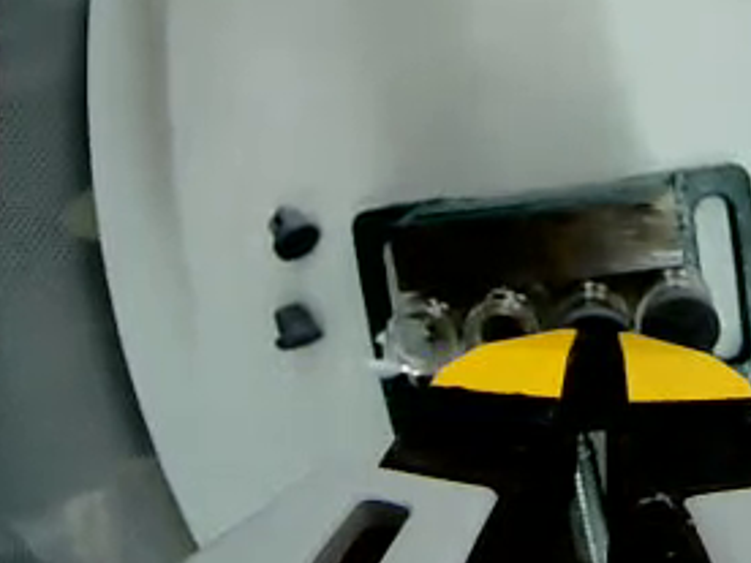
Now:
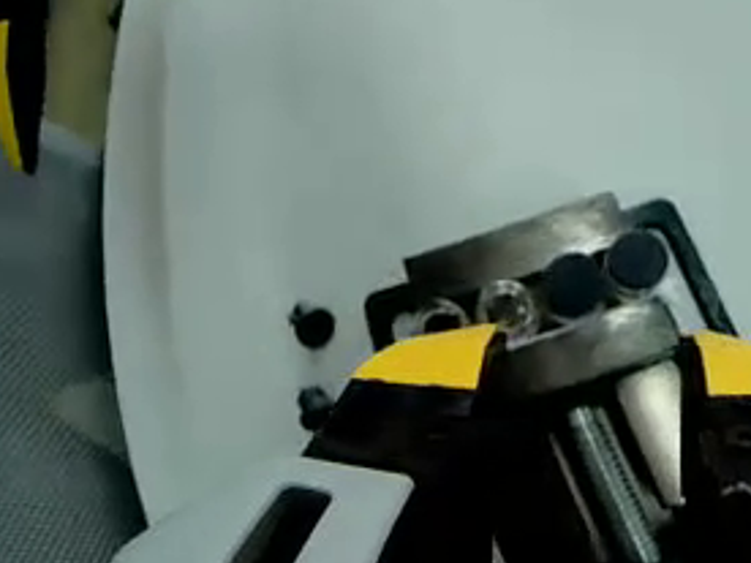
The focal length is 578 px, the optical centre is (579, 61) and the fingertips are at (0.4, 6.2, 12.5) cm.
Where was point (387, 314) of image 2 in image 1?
[376, 238]
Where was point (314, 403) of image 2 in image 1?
[294, 328]
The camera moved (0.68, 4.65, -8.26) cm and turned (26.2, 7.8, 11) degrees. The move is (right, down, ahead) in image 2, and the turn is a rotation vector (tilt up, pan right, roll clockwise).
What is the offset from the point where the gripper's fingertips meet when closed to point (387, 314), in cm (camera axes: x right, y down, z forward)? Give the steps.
Same point in image 1: (376, 238)
Lens distortion: large, but it has little effect on this depth
Without the rotation = (376, 238) rotated by (-26.2, -7.8, -11) degrees = (278, 702)
Parallax in y = 702 − 314 = 388 px
Pixels from centre = 702 − 61 = 641 px
Depth = (focal length × move down − pixels from centre × move ahead) ÷ parallax = (578 × 4.65 − 641 × (-8.26)) ÷ 388 = (2687.7 − (-5294.66)) ÷ 388 = 7982.36 ÷ 388 = 20.6 cm
Right of the camera ≈ -7.6 cm
Down from the camera ≈ 10.1 cm
Offset = (right, down, depth) − fingertips = (-7.6, 10.1, 20.6) − (0.4, 6.2, 12.5) = (-8.0, 3.9, 8.1) cm
Between the fingers? no
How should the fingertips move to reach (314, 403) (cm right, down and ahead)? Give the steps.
Same point in image 1: (294, 328)
Lens distortion: large, but it has little effect on this depth
Without the rotation = (294, 328) rotated by (-26.2, -7.8, -11) degrees = (133, 948)
Parallax in y = 948 − 403 = 545 px
Pixels from centre = 948 − 61 = 887 px
Depth = (focal length × move down − pixels from centre × move ahead) ÷ parallax = (578 × 4.65 − 887 × (-8.26)) ÷ 545 = (2687.7 − (-7326.62)) ÷ 545 = 10014.32 ÷ 545 = 18.4 cm
Right of the camera ≈ -10.6 cm
Down from the camera ≈ 13.7 cm
Offset = (right, down, depth) − fingertips = (-10.6, 13.7, 18.4) − (0.4, 6.2, 12.5) = (-11.0, 7.5, 5.9) cm
Between the fingers? no
